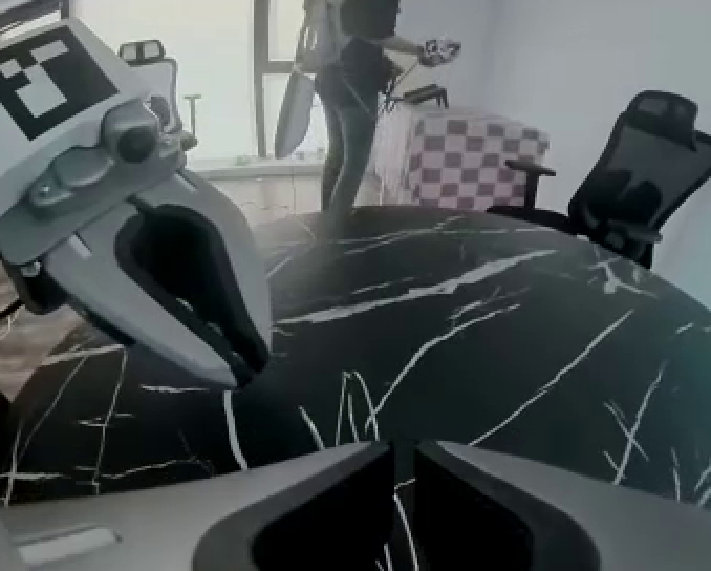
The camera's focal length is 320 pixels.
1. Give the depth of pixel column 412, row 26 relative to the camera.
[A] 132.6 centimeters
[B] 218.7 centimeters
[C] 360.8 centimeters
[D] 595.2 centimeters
[B] 218.7 centimeters
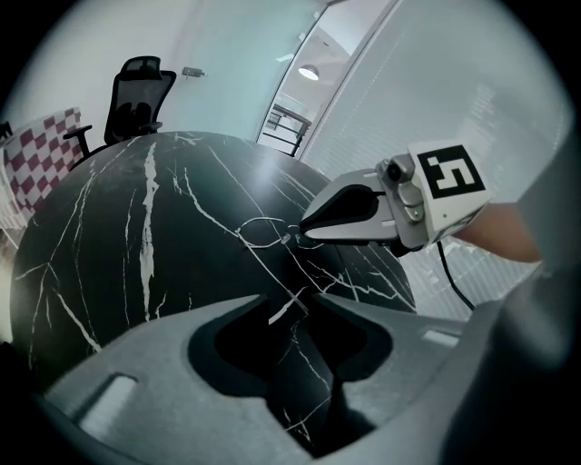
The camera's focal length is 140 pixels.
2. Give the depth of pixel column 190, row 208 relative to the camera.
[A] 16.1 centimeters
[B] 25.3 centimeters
[A] 16.1 centimeters
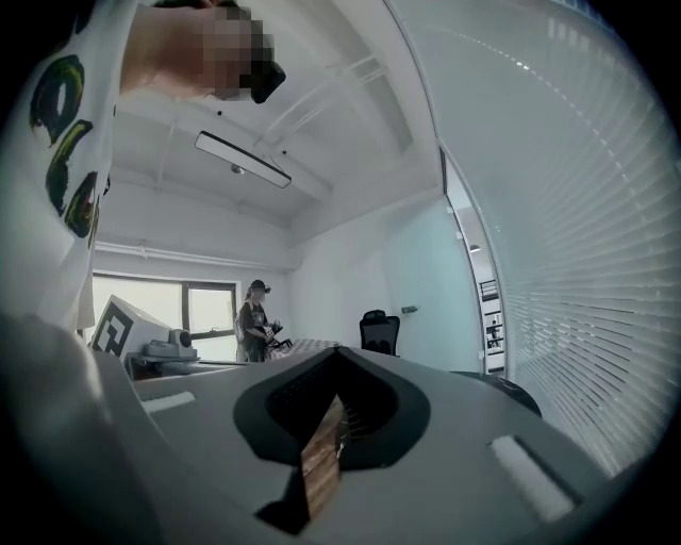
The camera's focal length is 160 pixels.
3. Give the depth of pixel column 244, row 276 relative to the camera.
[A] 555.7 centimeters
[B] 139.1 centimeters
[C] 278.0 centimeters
[C] 278.0 centimeters
